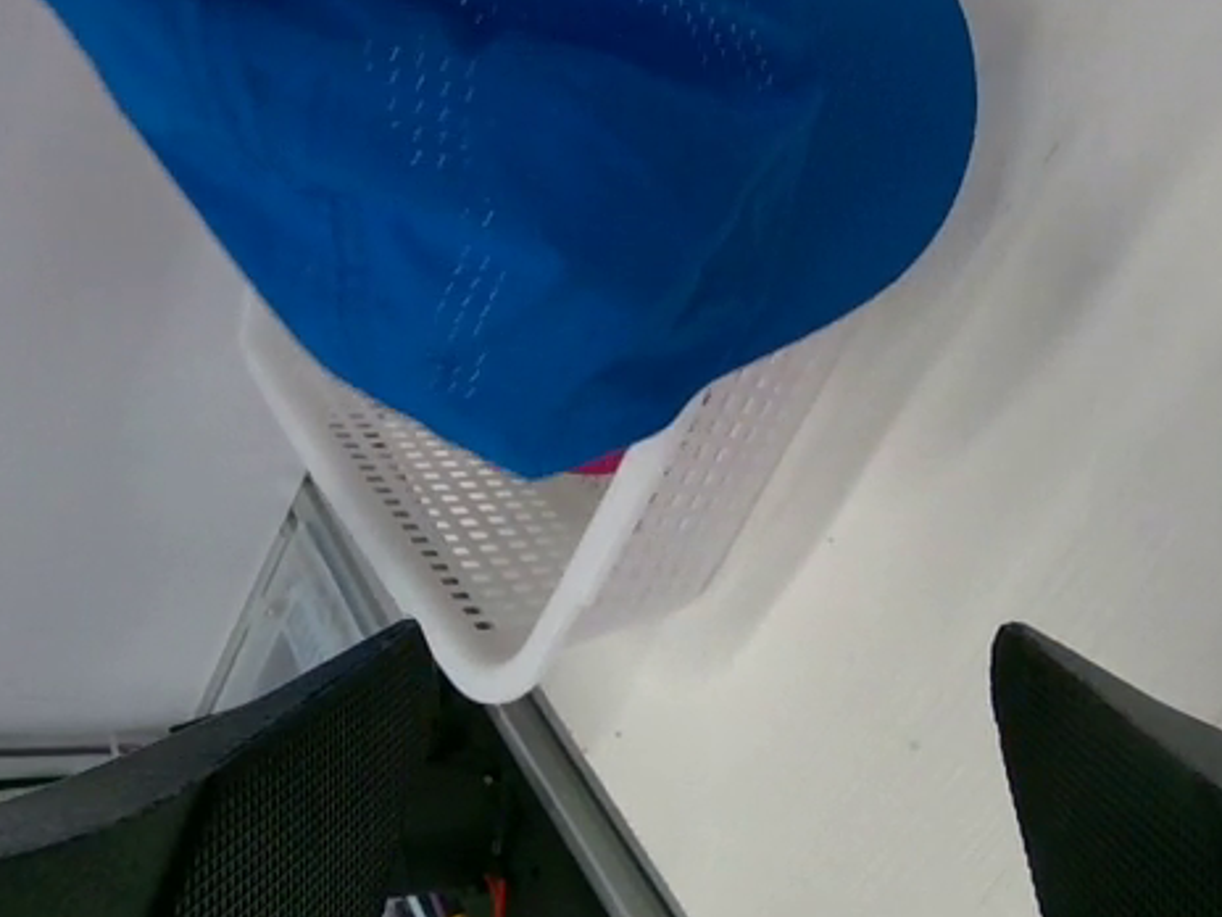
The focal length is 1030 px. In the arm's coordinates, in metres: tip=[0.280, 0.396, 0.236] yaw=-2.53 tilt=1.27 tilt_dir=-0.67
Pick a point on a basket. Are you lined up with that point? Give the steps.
Basket: pixel (528, 565)
Where the gripper would land if lowered straight down: (1206, 720)
Error right in the image ≈ -0.256 m
Error up in the image ≈ 0.078 m
Image right, in the arm's axes = (cos(yaw), sin(yaw)) = (cos(-2.53), sin(-2.53)) = (-0.819, -0.574)
Image up, in the arm's axes = (-sin(yaw), cos(yaw)) = (0.574, -0.819)
Move = error right × image right + error up × image up = -0.256 × (-0.819, -0.574) + 0.078 × (0.574, -0.819) = (0.254, 0.083) m
New position = tip + move = (0.280, 0.396) + (0.254, 0.083) = (0.534, 0.479) m
Length of the move = √(0.254² + 0.083²) = 0.267 m
Lined up (within 0.02 m)? 0.267 ≥ 0.02, so no
